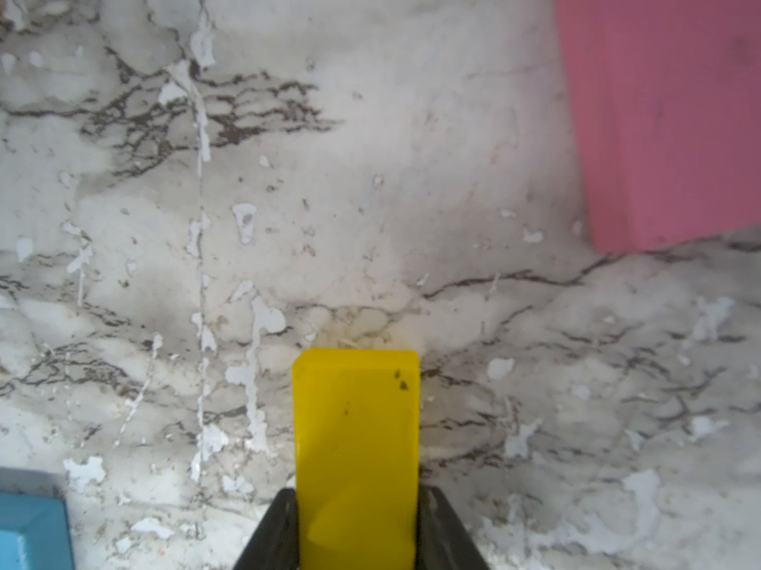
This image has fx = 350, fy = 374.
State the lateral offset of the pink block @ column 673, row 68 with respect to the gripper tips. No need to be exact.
6 centimetres to the right
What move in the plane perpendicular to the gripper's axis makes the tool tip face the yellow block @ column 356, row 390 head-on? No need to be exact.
0 centimetres to the right, 4 centimetres up
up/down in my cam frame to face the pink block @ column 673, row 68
up
